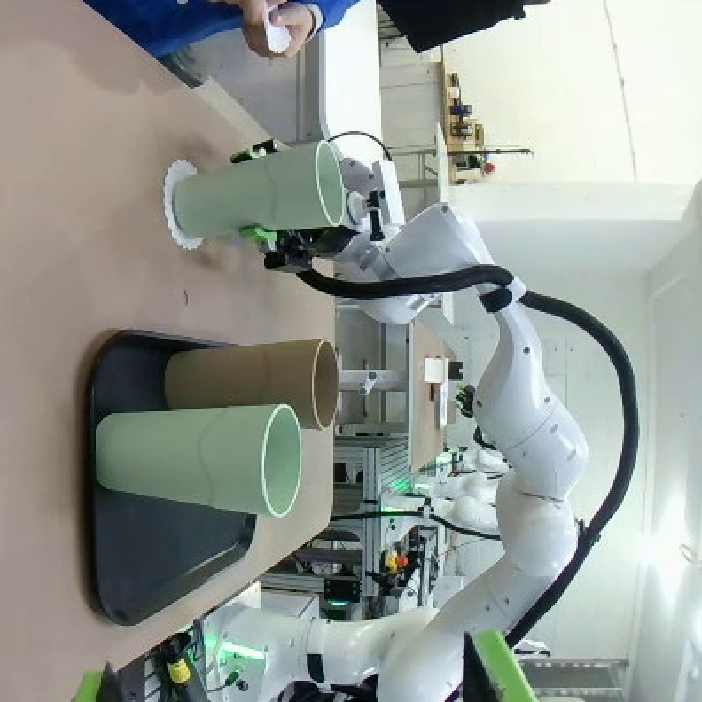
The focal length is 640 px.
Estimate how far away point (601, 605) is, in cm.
468.6
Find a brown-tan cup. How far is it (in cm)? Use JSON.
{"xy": [277, 373], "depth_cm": 56.4}
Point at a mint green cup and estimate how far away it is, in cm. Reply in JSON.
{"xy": [233, 460], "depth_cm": 43.5}
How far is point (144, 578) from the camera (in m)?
0.591
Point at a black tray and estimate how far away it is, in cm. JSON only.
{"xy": [155, 548], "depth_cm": 60.6}
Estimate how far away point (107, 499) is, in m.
0.526
